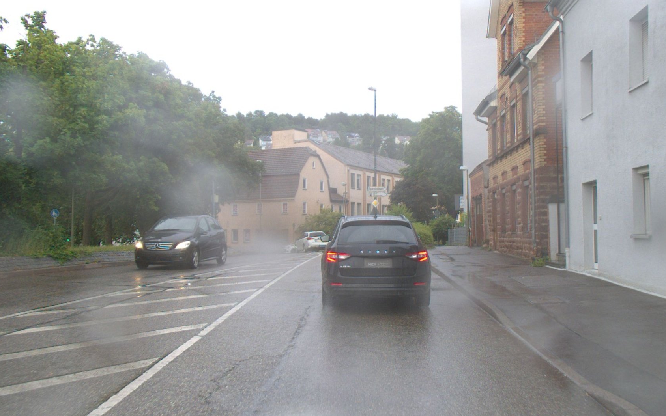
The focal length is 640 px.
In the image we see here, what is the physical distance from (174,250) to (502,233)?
1248 centimetres

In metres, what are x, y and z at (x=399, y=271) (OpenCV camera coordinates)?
(0.97, 0.88, 9.24)

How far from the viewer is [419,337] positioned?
27.4 ft

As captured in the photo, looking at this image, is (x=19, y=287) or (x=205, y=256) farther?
(x=205, y=256)

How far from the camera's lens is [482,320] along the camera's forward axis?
358 inches

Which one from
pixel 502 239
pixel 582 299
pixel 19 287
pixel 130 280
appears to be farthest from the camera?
pixel 502 239

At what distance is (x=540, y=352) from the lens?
23.5ft

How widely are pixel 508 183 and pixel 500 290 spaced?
11813 millimetres

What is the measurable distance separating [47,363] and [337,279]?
13.3ft

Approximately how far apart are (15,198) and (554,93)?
15.4 metres

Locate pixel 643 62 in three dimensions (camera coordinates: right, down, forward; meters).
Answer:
(5.64, -2.52, 11.48)

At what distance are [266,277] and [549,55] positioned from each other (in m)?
10.3

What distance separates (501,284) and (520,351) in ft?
19.2

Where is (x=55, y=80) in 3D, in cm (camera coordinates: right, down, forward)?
(-871, -381, 2008)

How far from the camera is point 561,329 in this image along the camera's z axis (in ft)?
26.3

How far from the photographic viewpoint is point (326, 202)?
79056mm

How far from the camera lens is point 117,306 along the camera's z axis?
1058 cm

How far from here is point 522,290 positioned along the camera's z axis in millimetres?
11668

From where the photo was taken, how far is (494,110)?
25.9m

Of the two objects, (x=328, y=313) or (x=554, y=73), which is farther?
(x=554, y=73)

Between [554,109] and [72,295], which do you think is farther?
[554,109]

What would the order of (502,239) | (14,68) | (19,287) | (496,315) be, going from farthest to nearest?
(502,239) → (14,68) → (19,287) → (496,315)

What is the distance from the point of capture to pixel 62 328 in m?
8.47
